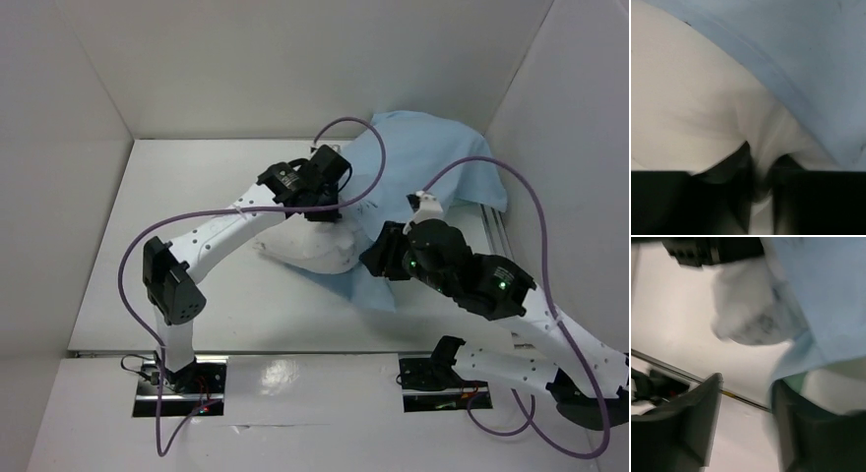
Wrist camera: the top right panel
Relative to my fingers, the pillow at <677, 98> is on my left.
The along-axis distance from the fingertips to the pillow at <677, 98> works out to 0.4 inches.
